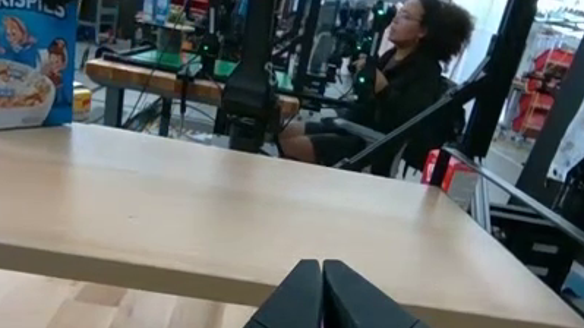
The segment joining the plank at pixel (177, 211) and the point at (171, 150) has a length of 11.1 cm.
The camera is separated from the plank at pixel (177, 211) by 23.4 cm.
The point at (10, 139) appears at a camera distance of 28.5 cm.
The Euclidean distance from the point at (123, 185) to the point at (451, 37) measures 147.2 cm.
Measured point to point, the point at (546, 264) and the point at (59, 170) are 83.2 cm apart.
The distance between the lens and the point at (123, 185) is 25.2 cm.
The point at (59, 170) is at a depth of 25.4 cm.
